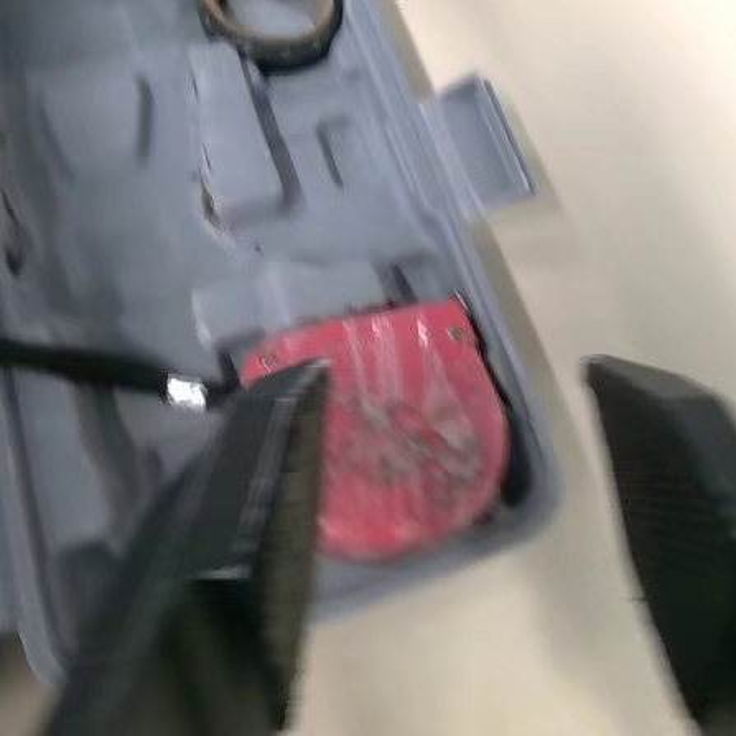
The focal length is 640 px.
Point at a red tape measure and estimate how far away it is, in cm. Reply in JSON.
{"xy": [377, 432], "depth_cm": 14.9}
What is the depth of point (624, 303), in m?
0.18
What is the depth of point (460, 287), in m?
0.17
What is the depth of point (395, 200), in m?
0.17
